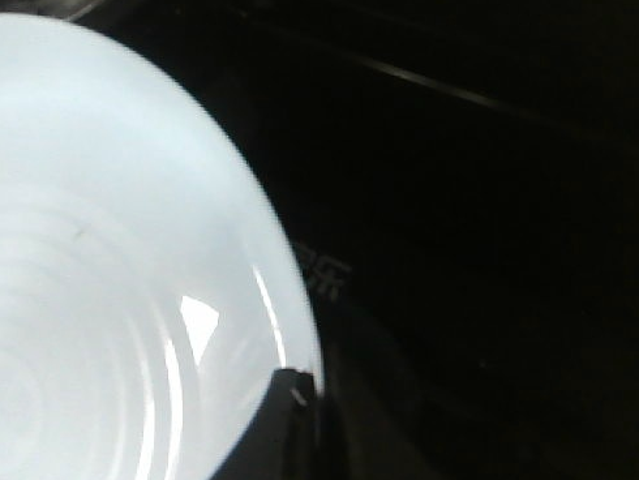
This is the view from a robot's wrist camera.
Depth reading at the spot at pixel column 3, row 165? A rough figure will do. Reply in plain English.
Close to 145 mm.
Tell me the distance between the spot at pixel column 635, row 416 and the spot at pixel column 266, row 25. A rough figure will do. Reply in plain English.
211 mm
distance from camera to the spot at pixel column 635, row 416? A rough figure will do. Reply in plain English.
210 mm.
Is the separation between the spot at pixel column 570, row 167 and the camera under 200 mm? Write 1 for yes and 0 for no.
0
The spot at pixel column 219, row 81 is how far from the camera? A rough figure will do. Reply in plain English.
I'd estimate 282 mm.
Estimate the distance from the camera to the spot at pixel column 318, row 252. A rough figure will do. Reply in plain English.
It's roughly 249 mm from the lens.
Let me check the distance from the spot at pixel column 570, row 167 to the spot at pixel column 318, row 252. A rough figure will do. Reply in plain English.
They're about 98 mm apart.
Pick the nearer of the spot at pixel column 215, row 316 and the spot at pixel column 266, row 25. Reply in plain English.
Going with the spot at pixel column 215, row 316.
